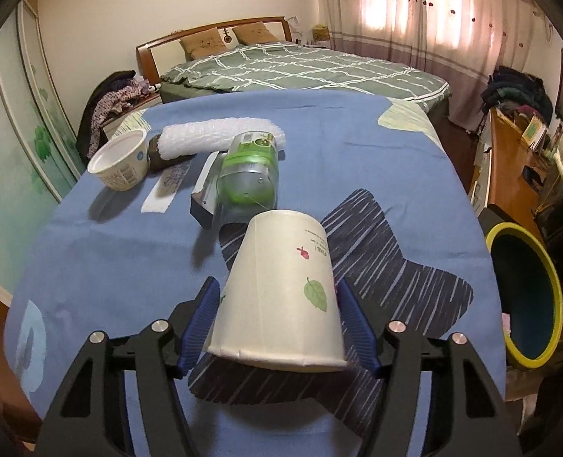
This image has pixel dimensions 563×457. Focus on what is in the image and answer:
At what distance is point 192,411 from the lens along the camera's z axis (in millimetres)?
104

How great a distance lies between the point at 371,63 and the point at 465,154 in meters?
1.244

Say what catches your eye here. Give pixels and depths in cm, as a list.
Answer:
- blue cloth (94,264): 17.8 cm
- flat carton (205,186): 16.7 cm

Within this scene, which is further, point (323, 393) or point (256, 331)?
point (323, 393)

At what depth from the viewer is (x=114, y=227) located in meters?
0.209

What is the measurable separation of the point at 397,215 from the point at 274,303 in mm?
153

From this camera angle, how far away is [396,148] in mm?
253

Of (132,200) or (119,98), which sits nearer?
(132,200)

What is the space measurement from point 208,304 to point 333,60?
2.057 m

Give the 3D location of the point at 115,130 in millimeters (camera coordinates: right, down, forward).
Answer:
(-1384, -817, 1391)

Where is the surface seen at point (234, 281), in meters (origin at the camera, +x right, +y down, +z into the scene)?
(-0.024, 0.027, 0.112)

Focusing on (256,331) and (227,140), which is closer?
(256,331)

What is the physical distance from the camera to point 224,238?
0.189 m

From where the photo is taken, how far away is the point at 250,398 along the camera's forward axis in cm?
11.1

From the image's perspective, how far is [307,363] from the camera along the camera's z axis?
0.076 metres

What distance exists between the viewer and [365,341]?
7.2 cm

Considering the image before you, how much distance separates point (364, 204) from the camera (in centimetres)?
20.0

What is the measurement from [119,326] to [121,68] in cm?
243.6
